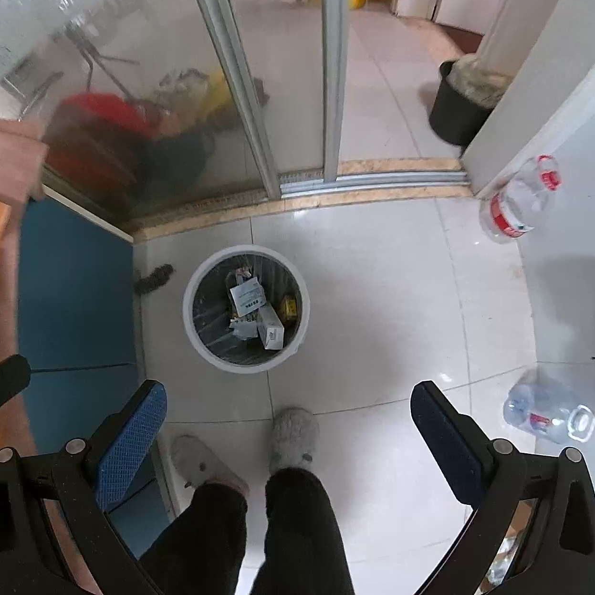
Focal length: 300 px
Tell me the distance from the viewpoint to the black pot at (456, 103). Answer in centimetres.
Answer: 64.0
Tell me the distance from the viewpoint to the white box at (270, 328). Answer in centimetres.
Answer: 55.6
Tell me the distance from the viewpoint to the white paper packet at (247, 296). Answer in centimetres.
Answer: 64.7
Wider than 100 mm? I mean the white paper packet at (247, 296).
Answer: no
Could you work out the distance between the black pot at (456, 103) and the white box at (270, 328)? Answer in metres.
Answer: 0.855
